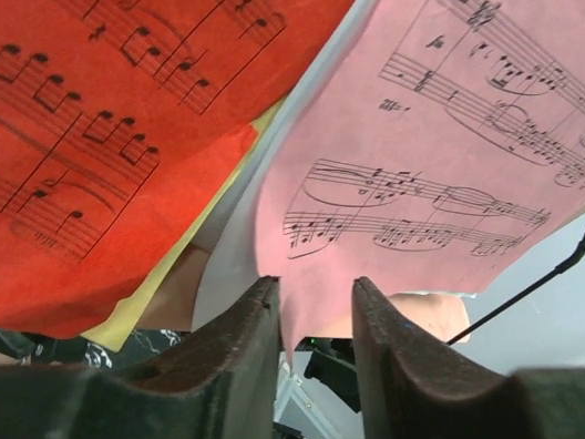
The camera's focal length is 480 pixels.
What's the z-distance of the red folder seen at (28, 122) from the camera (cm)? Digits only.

9.8

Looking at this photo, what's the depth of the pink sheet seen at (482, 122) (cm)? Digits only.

15.7

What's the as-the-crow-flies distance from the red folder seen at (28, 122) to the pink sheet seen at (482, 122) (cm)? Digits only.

13.1

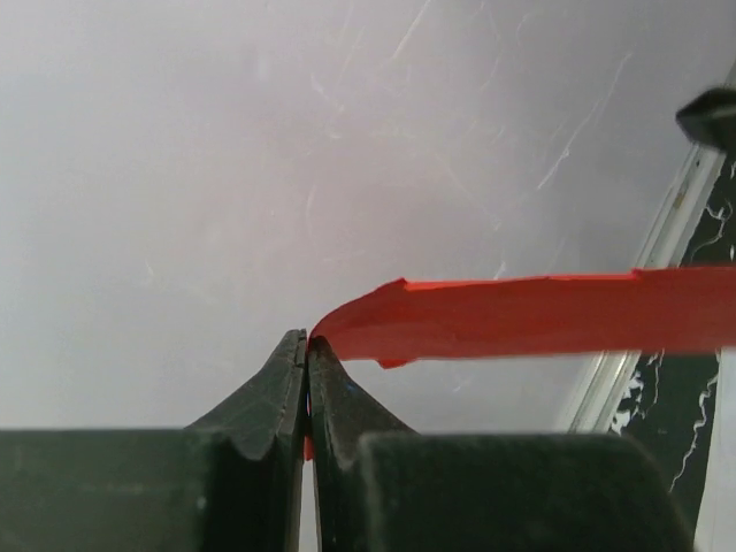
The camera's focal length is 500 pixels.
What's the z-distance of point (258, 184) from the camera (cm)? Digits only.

33.0

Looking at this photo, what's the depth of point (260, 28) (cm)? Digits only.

31.0

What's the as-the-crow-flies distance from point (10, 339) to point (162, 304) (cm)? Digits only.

8.9

